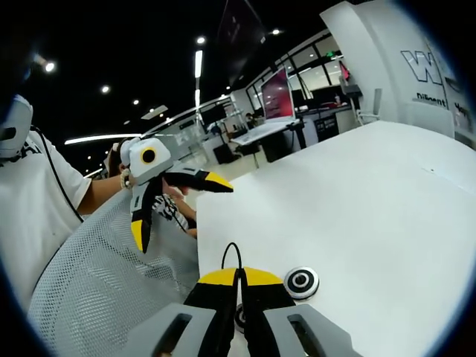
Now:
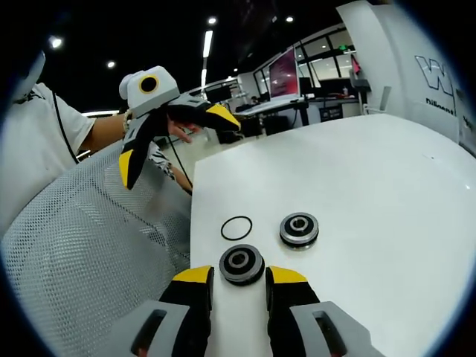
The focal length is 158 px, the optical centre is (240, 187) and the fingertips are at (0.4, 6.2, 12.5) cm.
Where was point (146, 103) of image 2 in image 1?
[146, 173]
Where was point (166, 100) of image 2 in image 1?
[164, 169]
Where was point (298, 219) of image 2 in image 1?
[299, 275]
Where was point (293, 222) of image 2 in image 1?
[295, 278]
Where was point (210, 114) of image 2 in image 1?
[208, 181]
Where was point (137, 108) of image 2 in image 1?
[140, 177]
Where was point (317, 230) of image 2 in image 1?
[318, 281]
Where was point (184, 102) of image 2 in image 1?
[180, 170]
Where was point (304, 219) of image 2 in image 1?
[305, 275]
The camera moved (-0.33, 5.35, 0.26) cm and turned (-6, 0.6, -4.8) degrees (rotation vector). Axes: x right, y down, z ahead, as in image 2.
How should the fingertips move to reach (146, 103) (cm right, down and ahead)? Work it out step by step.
Same point in image 1: (146, 173)
Lens distortion: too large to triangulate
Depth by eye: about 17.1 cm
Right of the camera: about -13.4 cm
Down from the camera: about -11.9 cm
Offset = (right, down, depth) - fingertips = (-13.4, -11.9, 17.1) - (0.4, 6.2, 12.5) = (-13.8, -18.1, 4.6) cm
Would the fingertips close on that exact spot? no
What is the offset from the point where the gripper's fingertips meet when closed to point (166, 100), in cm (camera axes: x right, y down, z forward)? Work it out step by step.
Same point in image 1: (164, 169)
Lens distortion: too large to triangulate
Depth by eye: about 19.0 cm
Right of the camera: about -10.9 cm
Down from the camera: about -13.0 cm
Offset = (right, down, depth) - fingertips = (-10.9, -13.0, 19.0) - (0.4, 6.2, 12.5) = (-11.3, -19.2, 6.5) cm
Would the fingertips close on that exact spot? no
